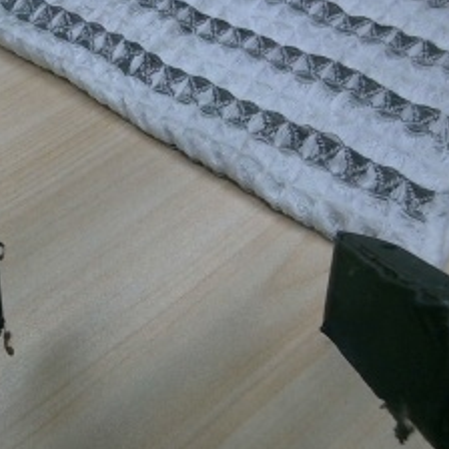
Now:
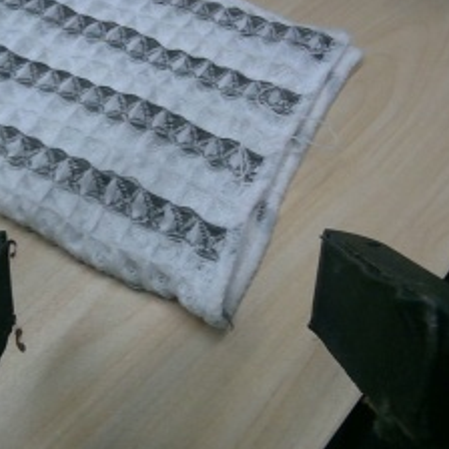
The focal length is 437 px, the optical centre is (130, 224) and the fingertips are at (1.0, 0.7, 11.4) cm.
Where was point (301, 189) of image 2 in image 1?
out of view
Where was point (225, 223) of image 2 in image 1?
[432, 186]
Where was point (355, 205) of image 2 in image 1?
out of view
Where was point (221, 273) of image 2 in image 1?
[433, 233]
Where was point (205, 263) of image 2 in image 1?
[414, 222]
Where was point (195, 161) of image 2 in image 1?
[393, 124]
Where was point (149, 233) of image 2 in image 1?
[351, 189]
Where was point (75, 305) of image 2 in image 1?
[272, 253]
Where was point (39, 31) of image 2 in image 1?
out of view
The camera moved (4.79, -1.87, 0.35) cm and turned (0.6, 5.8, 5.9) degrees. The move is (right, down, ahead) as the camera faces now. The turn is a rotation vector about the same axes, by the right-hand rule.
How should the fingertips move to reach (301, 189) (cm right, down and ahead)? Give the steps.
Match in image 1: out of view, so can't triangulate
Depth ≈ 15.2 cm
Right of the camera = (x − centre x) × depth / focal length = (301 − 130) × 15.2 / 437 = 5.9 cm
Down from the camera = (y − centre y) × depth / focal length = (189 − 224) × 15.2 / 437 = -1.2 cm
Offset = (right, down, depth) − fingertips = (5.9, -1.2, 15.2) − (1.0, 0.7, 11.4) = (4.9, -1.9, 3.8) cm
Between the fingers? no
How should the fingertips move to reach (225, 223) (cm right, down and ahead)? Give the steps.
Match in image 1: (432, 186)
Lens distortion: small
With the camera's turn undone = (432, 186) rotated by (-0.6, -5.8, -5.9) degrees = (366, 166)
Parallax in x = 366 − 225 = 141 px
Pixels from centre = 366 − 130 = 236 px
Depth = (focal length × move right − pixels from centre × move ahead) / parallax = (437 × 4.79 − 236 × 0.35) / 141 = (2093.23 − 82.6) / 141 = 2010.63 / 141 = 14.3 cm
Right of the camera = (x − centre x) × depth / focal length = (225 − 130) × 14.3 / 437 = 3.1 cm
Down from the camera = (y − centre y) × depth / focal length = (223 − 224) × 14.3 / 437 = 0.0 cm
Offset = (right, down, depth) − fingertips = (3.1, 0.0, 14.3) − (1.0, 0.7, 11.4) = (2.1, -0.7, 2.9) cm
Between the fingers? no
